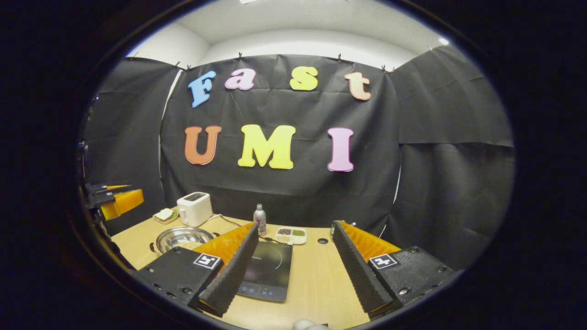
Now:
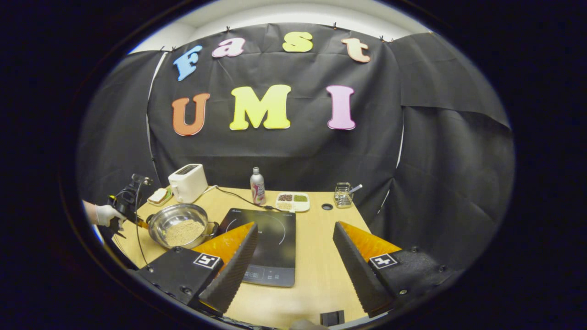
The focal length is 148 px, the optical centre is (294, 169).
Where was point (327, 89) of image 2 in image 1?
[329, 131]
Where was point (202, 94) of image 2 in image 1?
[214, 126]
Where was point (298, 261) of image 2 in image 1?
[291, 282]
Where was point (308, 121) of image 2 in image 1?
[310, 163]
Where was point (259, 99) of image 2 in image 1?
[266, 138]
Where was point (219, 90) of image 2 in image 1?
[230, 125]
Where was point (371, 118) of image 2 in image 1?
[369, 158]
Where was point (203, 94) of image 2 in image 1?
[215, 126]
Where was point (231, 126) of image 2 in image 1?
[239, 162]
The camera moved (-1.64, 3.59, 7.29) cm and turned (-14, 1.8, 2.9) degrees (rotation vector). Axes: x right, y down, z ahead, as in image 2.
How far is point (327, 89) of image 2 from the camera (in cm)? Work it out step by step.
Same point in image 1: (329, 131)
Lens distortion: too large to triangulate
Depth ≈ 67.8 cm
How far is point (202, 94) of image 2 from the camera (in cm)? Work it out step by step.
Same point in image 1: (214, 126)
Lens distortion: too large to triangulate
Depth ≈ 66.4 cm
